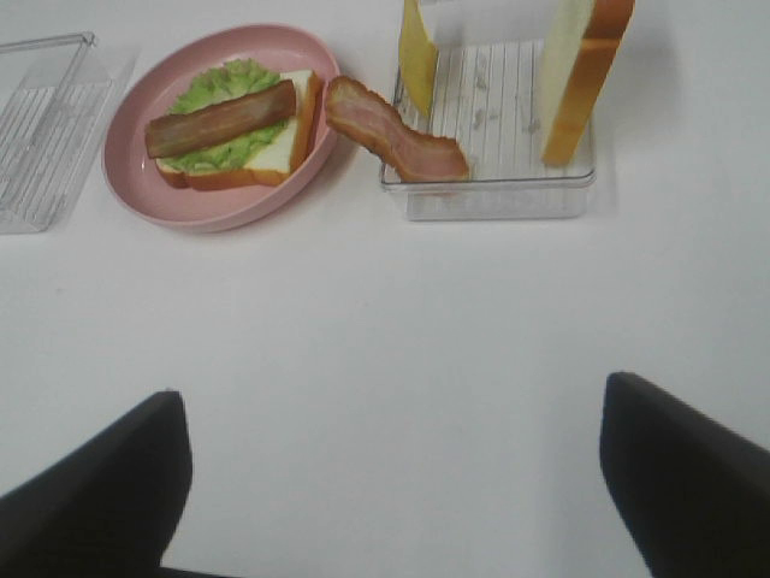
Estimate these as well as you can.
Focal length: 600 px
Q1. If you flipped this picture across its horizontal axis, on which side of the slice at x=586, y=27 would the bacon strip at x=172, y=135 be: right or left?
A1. Left.

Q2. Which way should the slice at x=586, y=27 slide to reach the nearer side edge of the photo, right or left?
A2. Right.

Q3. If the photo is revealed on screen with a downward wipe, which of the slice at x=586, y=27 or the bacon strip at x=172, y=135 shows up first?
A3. The slice.

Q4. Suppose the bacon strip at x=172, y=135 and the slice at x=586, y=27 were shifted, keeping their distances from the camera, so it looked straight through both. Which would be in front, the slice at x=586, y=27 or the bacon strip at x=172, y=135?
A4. The slice.

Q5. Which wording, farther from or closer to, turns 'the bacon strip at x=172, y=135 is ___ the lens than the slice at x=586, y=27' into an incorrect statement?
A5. Closer to.

